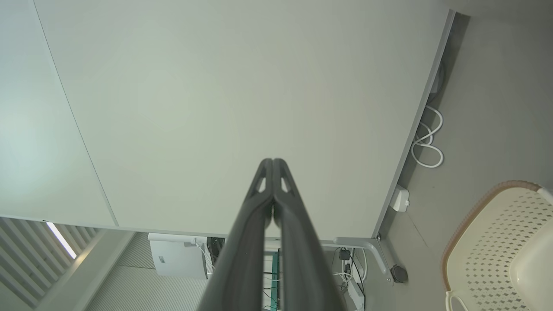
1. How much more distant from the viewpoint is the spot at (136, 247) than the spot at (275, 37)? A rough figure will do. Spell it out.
Two hundred twenty centimetres
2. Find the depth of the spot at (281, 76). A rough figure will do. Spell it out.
Sixty-three centimetres
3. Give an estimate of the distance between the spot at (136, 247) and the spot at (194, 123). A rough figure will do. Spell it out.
Two hundred ninety-seven centimetres
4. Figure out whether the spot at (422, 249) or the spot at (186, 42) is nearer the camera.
The spot at (186, 42)
